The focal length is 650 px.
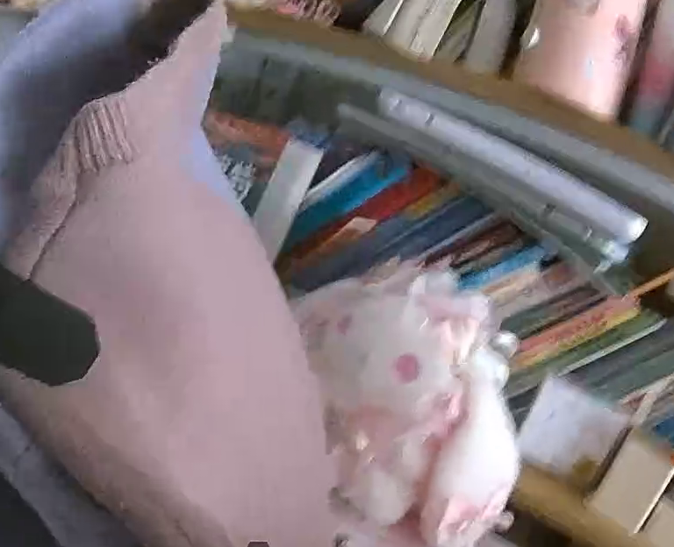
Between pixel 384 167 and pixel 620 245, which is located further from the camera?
pixel 384 167

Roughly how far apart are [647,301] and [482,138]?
0.242 metres

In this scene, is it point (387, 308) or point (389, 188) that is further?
point (389, 188)

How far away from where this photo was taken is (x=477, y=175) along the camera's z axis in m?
0.512

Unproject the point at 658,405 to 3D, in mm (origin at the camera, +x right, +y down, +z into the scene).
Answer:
(281, 98, 510)

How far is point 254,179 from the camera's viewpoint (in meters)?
0.526

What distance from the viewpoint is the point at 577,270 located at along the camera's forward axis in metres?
0.549

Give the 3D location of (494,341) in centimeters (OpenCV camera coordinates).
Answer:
(12.2, 4.9, 49.6)

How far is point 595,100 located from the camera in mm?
442

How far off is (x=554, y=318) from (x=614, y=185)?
138 mm

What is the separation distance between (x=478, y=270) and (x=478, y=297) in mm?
76

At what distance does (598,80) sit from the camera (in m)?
0.438

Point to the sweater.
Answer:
(166, 344)

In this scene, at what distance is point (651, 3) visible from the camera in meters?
0.442

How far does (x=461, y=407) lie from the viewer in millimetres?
431

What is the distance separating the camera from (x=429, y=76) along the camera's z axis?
19.56 inches

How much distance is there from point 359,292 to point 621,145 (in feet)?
0.746

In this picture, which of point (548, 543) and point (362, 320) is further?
point (548, 543)
